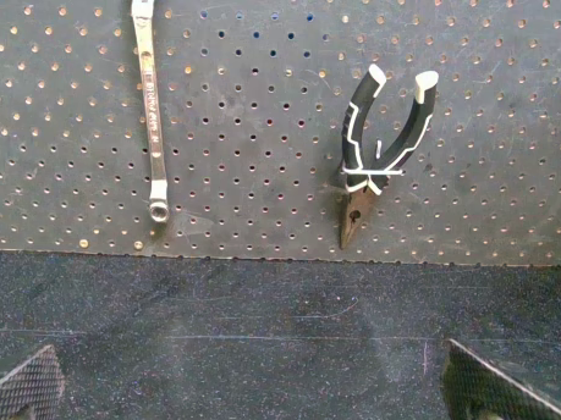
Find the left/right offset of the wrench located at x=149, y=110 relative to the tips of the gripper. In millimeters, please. 86 millimeters to the left, roughly.
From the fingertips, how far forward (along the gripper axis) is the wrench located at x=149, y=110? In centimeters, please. Roughly 23.4 centimeters ahead of the tips.
